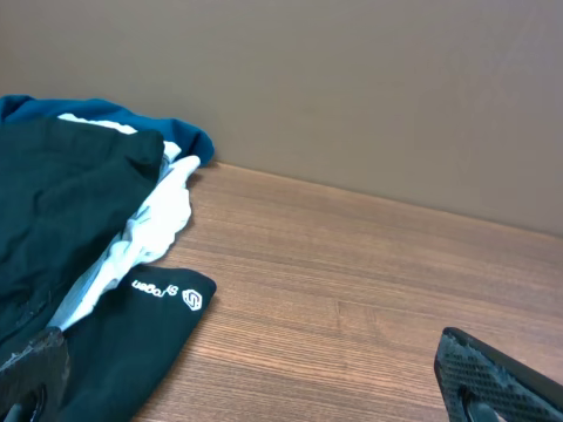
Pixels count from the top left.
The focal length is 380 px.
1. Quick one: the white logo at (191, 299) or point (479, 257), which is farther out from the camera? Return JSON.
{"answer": "point (479, 257)"}
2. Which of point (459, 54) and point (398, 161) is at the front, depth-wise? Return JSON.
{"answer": "point (459, 54)"}
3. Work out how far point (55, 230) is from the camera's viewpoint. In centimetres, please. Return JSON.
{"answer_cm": 26.9}
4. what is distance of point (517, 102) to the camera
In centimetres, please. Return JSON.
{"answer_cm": 55.8}
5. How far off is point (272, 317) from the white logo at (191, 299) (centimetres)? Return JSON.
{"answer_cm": 7.7}
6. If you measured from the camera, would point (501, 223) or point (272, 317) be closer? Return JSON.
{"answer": "point (272, 317)"}
